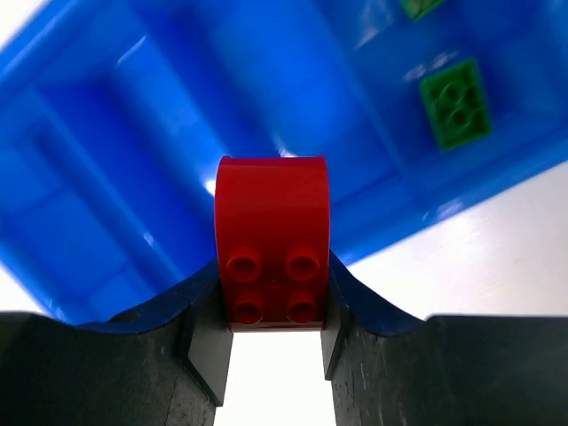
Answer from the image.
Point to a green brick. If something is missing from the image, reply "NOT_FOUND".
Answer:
(455, 104)
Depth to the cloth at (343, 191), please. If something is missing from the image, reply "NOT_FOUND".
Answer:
NOT_FOUND
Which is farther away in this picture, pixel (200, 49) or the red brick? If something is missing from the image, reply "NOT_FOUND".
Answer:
pixel (200, 49)
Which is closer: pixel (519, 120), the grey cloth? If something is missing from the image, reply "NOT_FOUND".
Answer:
NOT_FOUND
